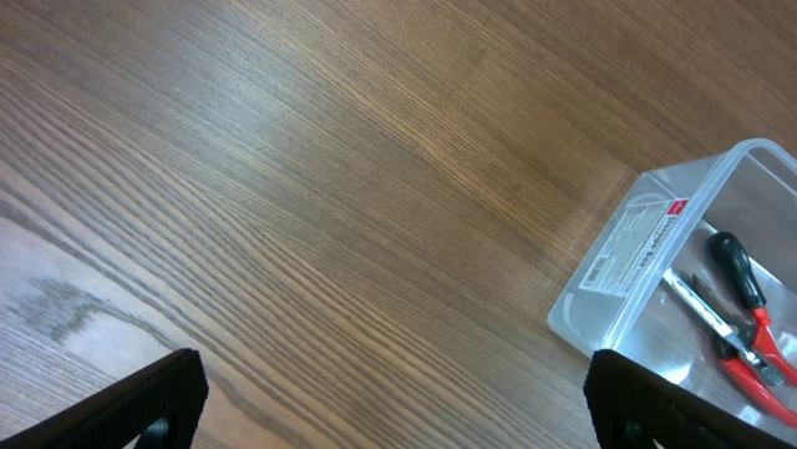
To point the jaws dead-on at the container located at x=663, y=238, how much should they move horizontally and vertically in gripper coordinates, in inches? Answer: right by 6.6 in / down by 1.8 in
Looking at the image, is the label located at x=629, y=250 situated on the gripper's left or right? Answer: right
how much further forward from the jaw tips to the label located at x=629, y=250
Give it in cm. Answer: 17.7 cm
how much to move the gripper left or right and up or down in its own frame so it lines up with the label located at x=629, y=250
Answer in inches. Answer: right by 6.4 in / down by 2.7 in
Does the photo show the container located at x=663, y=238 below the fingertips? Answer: no
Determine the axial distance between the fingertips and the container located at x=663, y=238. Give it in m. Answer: 0.153 m
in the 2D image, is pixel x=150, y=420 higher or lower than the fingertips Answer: lower
